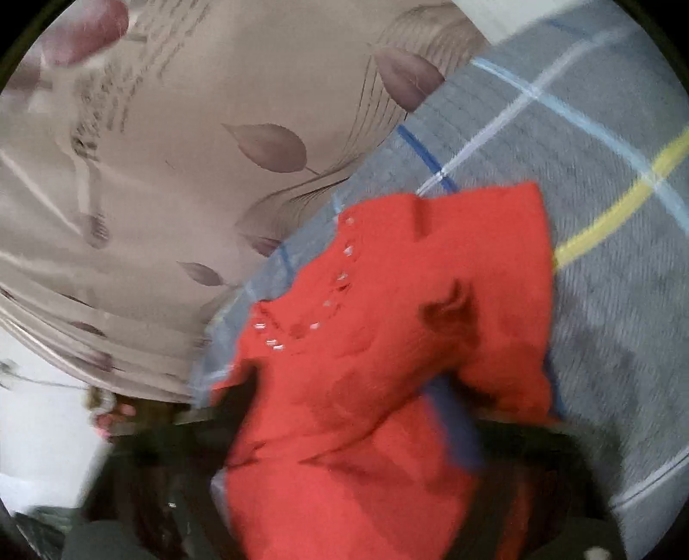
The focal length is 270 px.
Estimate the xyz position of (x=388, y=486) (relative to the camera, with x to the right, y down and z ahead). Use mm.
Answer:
(23, 100, 108)

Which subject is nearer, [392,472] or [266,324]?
[392,472]

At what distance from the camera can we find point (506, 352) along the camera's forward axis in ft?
0.290

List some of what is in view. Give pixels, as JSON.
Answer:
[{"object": "grey blanket", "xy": [603, 258]}, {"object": "red garment", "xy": [387, 322]}]

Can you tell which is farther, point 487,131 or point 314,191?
point 314,191

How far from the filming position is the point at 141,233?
0.310 meters

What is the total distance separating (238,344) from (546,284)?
389 millimetres

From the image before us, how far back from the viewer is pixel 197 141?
0.200 m

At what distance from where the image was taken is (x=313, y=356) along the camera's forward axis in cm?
21.0

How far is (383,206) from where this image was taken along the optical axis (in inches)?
7.47

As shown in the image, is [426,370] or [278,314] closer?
[426,370]

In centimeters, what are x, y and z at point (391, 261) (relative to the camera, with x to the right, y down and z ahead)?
(3.1, -1.9, 16.7)

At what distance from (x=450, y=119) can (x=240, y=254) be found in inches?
13.16

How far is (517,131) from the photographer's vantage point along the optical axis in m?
0.121

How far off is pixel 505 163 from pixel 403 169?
0.092 meters

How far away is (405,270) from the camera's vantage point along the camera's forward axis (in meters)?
0.153

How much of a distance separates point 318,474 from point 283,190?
280 millimetres

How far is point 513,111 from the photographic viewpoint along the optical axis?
124 millimetres
